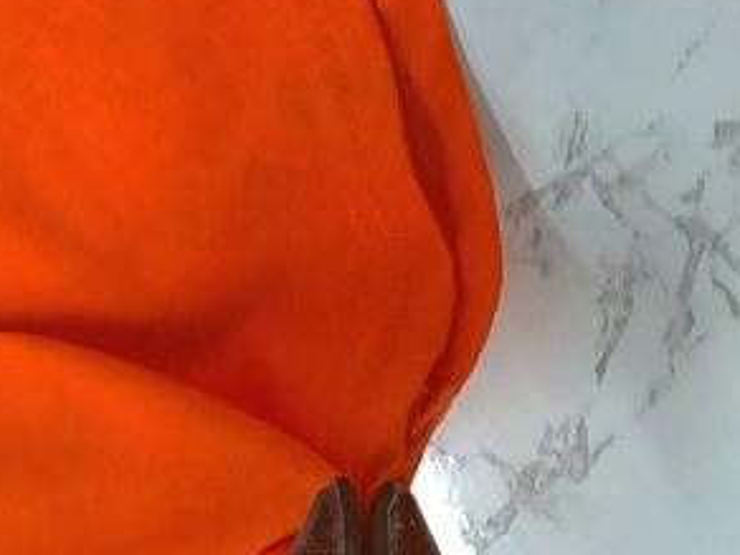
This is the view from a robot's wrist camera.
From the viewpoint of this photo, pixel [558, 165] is 20.1 cm away.
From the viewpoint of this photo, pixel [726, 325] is 19.5 cm away.
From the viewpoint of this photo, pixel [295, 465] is 22.1 cm away.
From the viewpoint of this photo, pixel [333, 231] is 21.6 cm away.
